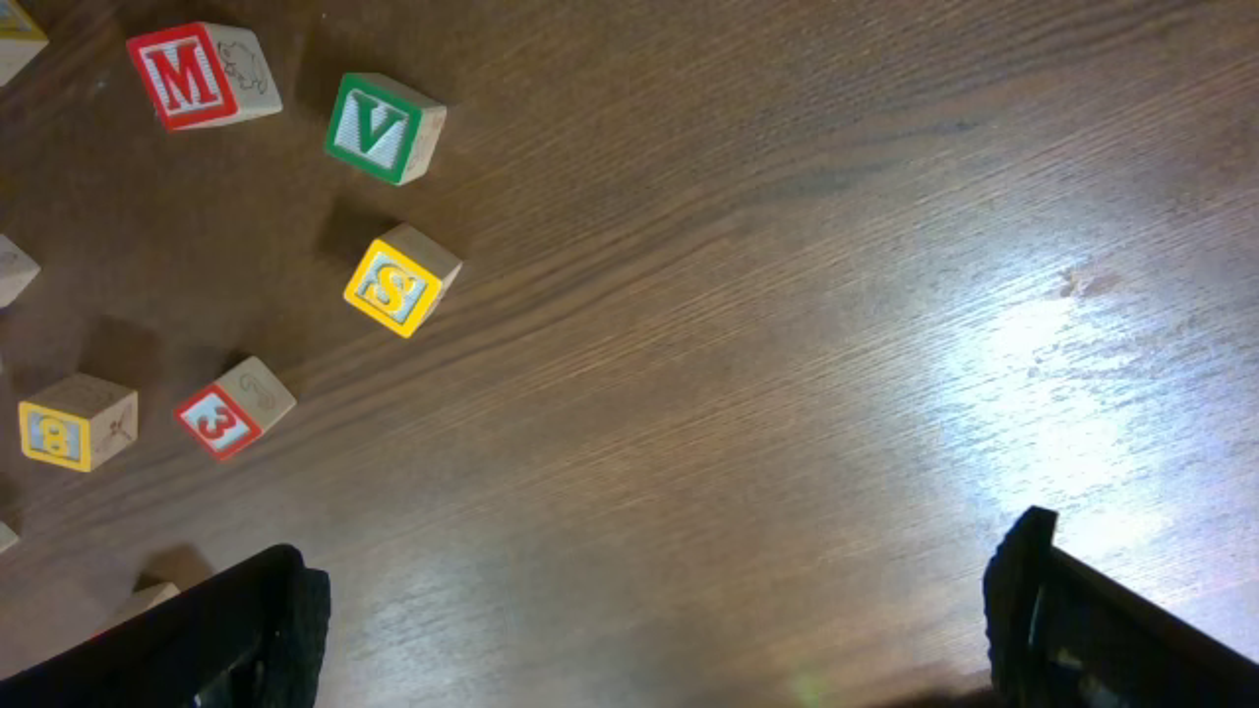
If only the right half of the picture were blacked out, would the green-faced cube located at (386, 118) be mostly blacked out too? no
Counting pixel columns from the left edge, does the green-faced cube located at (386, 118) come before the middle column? yes
